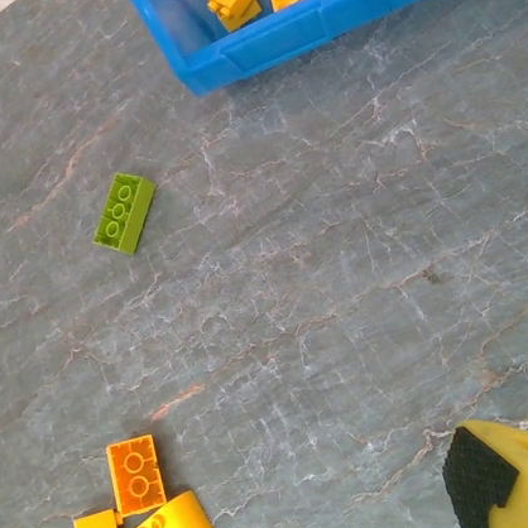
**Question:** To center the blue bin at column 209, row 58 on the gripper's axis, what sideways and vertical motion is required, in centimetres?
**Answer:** Right by 0.3 centimetres; up by 4.6 centimetres.

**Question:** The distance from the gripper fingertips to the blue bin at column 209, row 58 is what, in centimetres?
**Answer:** 31.4 centimetres.

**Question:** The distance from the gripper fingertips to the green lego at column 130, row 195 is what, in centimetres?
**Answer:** 33.6 centimetres.

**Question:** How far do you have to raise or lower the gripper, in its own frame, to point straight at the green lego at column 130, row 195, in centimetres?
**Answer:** Down by 6.1 centimetres.

